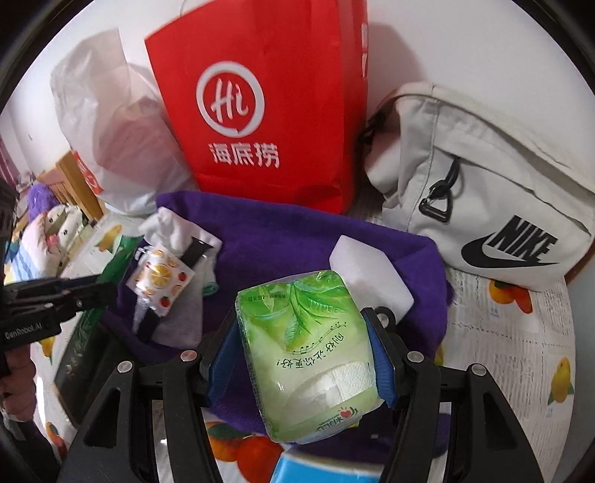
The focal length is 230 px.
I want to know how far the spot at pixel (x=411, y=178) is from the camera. ~203 millimetres
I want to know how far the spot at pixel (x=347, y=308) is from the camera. ~105 millimetres
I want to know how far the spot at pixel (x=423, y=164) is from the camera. ~187 millimetres
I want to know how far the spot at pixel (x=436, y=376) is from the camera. ~61 millimetres
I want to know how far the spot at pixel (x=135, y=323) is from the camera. ~192 millimetres
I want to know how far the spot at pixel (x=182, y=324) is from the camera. ~197 millimetres
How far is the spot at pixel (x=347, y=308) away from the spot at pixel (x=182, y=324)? ~174 millimetres
